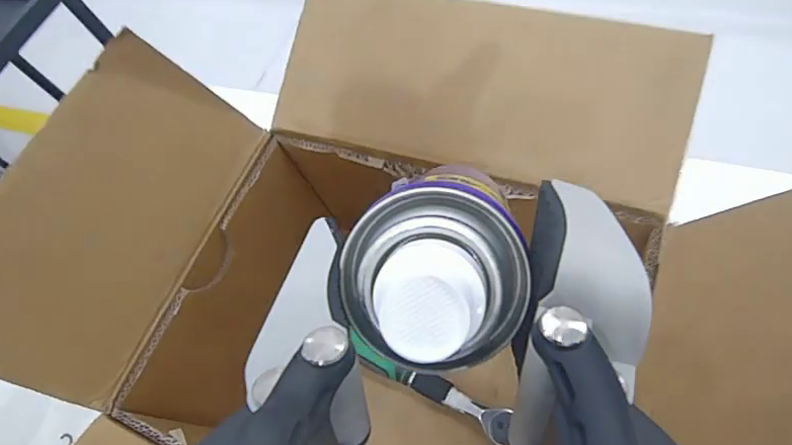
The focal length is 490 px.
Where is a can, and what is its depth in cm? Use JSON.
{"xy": [434, 272], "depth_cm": 9.3}
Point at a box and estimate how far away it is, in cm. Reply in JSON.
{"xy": [114, 276], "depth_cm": 31.7}
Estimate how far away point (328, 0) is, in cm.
38.5
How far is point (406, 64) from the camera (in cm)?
36.2
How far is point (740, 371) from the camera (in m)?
0.213
